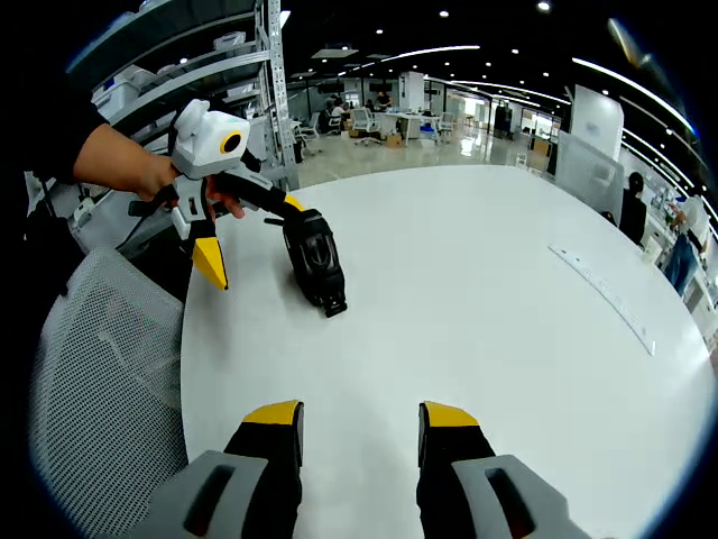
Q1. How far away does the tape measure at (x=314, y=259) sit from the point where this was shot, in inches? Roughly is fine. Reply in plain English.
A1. Seen from the camera, the tape measure at (x=314, y=259) lies at a depth of 9 inches.

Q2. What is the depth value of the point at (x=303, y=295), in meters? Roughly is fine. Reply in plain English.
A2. Along the camera's viewing axis, the point at (x=303, y=295) is 0.26 meters out.

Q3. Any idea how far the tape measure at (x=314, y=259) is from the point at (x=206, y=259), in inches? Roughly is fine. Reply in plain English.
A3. Measured in 3D, the distance from the tape measure at (x=314, y=259) to the point at (x=206, y=259) is 4 inches.

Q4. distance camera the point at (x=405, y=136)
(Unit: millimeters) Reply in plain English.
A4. The point at (x=405, y=136) is at a depth of 3914 millimeters.

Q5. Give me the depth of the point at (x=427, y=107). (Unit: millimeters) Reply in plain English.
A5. The depth of the point at (x=427, y=107) is 4194 millimeters.

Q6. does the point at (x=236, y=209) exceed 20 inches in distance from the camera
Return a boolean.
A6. false

